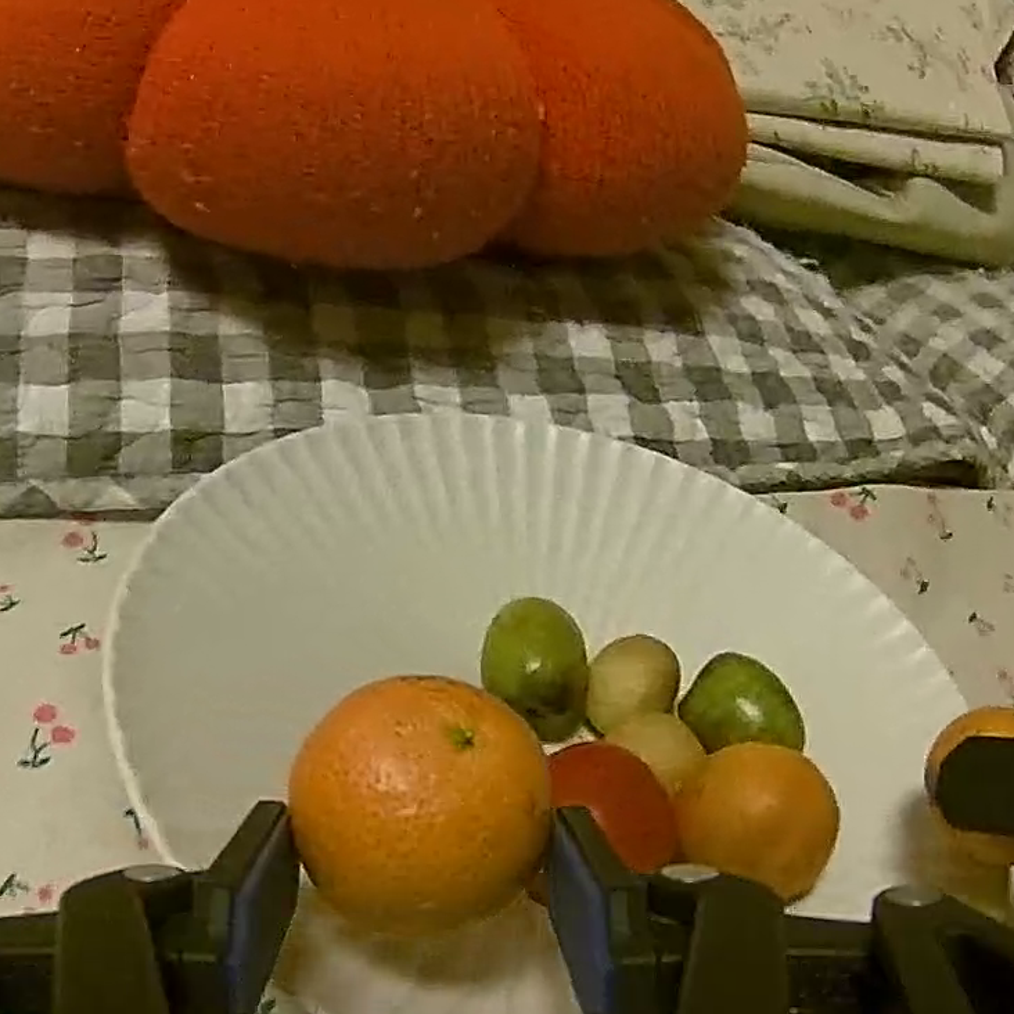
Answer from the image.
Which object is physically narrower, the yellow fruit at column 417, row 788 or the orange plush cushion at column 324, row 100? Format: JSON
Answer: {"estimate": "yellow fruit"}
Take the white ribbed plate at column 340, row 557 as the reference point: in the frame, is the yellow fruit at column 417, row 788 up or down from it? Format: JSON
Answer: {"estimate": "down"}
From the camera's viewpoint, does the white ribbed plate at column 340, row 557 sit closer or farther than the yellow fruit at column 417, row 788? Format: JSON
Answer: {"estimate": "farther"}
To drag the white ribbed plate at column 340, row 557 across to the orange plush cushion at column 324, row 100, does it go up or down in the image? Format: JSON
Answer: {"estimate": "up"}
